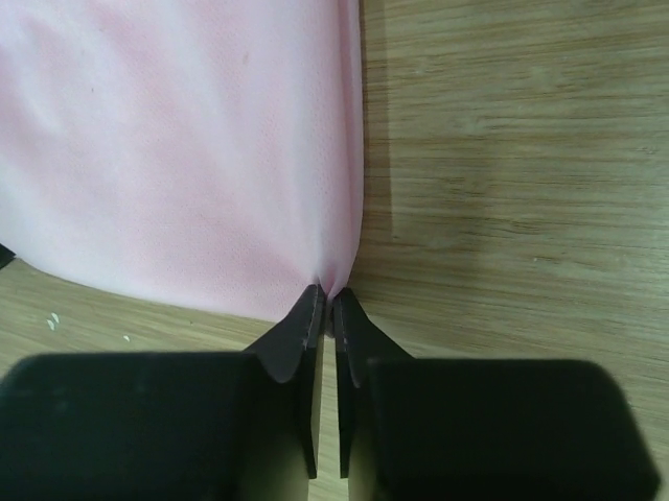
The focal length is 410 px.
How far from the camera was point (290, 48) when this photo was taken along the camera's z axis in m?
0.125

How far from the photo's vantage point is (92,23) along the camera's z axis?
0.512 feet

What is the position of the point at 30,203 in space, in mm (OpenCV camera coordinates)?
(-160, -25, 212)

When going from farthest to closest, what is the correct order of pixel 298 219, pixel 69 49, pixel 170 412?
pixel 69 49 > pixel 298 219 > pixel 170 412

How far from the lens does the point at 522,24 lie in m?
0.103

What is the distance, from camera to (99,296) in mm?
226

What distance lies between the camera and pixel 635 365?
11.7cm

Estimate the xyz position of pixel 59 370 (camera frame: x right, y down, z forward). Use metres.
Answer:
(-0.024, 0.010, 0.035)

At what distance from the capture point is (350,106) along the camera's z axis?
12.6 centimetres

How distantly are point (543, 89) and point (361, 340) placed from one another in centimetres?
8.0

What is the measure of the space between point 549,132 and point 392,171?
4.5 centimetres

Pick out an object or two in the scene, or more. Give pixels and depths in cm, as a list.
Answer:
- cloth (178, 146): 16.0 cm

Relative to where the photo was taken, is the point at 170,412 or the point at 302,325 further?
the point at 302,325

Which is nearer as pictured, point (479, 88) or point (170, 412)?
point (170, 412)

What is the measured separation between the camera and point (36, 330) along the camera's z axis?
0.893ft

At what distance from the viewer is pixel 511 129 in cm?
11.2

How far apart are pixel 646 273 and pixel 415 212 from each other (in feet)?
0.213

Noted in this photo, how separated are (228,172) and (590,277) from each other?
0.124 m
